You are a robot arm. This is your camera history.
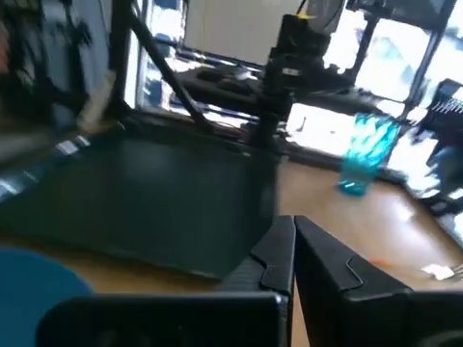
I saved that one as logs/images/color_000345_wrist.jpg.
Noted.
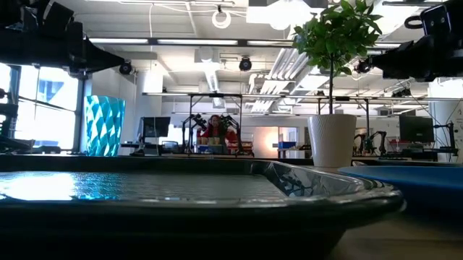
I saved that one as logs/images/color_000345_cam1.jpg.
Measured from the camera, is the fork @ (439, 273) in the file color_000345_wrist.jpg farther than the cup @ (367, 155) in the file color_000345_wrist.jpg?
No.
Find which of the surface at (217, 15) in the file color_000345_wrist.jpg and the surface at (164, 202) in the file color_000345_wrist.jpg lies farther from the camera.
surface at (217, 15) in the file color_000345_wrist.jpg
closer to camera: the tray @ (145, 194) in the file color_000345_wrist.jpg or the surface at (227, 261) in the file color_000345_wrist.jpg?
surface at (227, 261) in the file color_000345_wrist.jpg
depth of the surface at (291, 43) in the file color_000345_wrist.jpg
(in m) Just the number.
0.602
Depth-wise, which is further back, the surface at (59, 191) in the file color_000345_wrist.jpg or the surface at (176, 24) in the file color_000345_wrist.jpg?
surface at (176, 24) in the file color_000345_wrist.jpg
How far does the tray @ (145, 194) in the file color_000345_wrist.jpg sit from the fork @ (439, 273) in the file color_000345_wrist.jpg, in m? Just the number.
0.446
